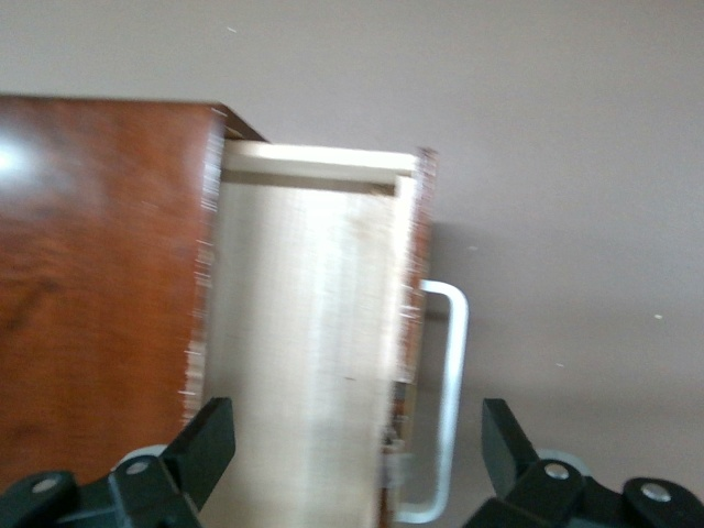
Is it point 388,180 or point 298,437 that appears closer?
point 388,180

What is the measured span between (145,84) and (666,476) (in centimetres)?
67.8

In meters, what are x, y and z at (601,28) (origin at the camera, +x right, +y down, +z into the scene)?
(0.240, -0.235, 0.413)

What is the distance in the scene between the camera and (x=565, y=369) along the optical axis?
41.8 centimetres

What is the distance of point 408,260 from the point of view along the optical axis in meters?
0.240

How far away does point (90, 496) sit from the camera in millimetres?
105

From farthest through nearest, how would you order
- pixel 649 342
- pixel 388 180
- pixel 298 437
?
pixel 649 342, pixel 298 437, pixel 388 180

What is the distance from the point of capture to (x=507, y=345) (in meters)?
0.426

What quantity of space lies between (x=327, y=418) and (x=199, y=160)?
0.619 feet

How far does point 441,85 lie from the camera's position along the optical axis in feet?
1.424

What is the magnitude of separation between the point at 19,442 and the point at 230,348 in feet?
0.450

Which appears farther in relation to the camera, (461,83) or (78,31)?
(78,31)

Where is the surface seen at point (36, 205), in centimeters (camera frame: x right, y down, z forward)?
(-19.8, -4.0, 26.2)

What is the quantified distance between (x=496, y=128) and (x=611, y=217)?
5.57 inches

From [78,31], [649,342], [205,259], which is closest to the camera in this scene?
[205,259]

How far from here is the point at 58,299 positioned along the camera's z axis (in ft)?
0.854

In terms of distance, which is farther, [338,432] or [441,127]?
[441,127]

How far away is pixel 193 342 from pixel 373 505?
165 mm

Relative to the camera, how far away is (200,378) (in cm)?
25.1

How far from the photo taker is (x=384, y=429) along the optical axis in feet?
0.933

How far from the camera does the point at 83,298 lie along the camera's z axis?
10.17 inches

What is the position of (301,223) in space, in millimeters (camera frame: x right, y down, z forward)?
(-37, -31, 293)

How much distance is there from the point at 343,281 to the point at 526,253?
22.3cm
